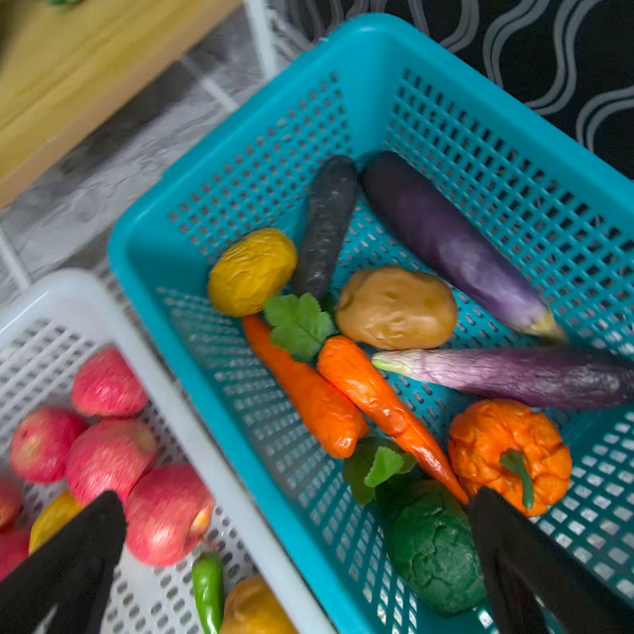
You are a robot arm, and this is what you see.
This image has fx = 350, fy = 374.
Q1. If you ran np.fliplr on the photo, which side would the bumpy orange pepper at (508, 450) appear on, left or right?
[A] right
[B] left
A1. [B] left

Q2. Which is horizontally closer to the left edge of the image, the brown potato or the bumpy orange pepper at (508, 450)?
[A] the brown potato
[B] the bumpy orange pepper
A2. [A] the brown potato

Q3. Which gripper side, right or left, should face away from the smooth purple eggplant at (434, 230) for a sideways push, as the camera sees it?
[A] right
[B] left
A3. [B] left

Q4. Rotating the picture 90 degrees counterclockwise, which would sit farther left, the orange carrot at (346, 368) or the smooth purple eggplant?
[A] the smooth purple eggplant
[B] the orange carrot
A4. [A] the smooth purple eggplant

